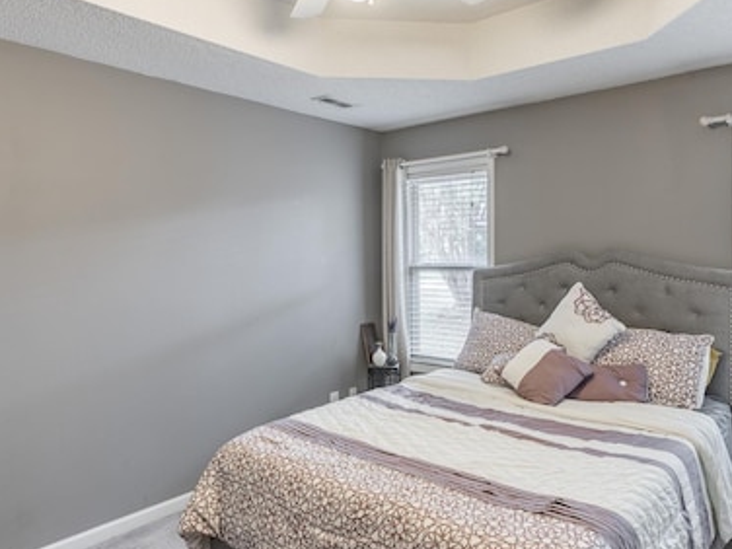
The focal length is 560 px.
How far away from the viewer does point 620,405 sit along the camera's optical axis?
2.51 m

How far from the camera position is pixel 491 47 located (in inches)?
123

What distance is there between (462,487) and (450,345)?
2.52 meters

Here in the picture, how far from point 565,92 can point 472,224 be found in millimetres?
1085

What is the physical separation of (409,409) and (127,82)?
7.39 feet

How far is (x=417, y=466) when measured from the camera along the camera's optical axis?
1861mm

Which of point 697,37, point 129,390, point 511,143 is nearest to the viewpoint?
point 697,37

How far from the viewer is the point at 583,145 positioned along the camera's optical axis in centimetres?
342

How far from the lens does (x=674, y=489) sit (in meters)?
1.75

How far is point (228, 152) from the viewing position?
137 inches

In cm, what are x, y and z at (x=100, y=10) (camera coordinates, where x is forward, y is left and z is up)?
(237, 107, 107)

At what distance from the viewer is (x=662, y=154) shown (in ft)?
10.1

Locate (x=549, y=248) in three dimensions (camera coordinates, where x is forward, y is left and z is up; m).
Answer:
(3.57, -1.21, 0.17)

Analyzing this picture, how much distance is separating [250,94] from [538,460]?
2.69 m

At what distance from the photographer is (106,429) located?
2.96 metres

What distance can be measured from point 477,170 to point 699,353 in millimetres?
1940

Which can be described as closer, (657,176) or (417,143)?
(657,176)

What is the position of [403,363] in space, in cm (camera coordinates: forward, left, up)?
(429, -31, -69)

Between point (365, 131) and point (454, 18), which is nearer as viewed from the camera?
point (454, 18)

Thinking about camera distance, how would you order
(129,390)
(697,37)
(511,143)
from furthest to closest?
(511,143)
(129,390)
(697,37)

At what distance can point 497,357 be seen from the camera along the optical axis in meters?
3.15

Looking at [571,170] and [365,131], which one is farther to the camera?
[365,131]

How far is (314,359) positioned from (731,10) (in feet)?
10.1
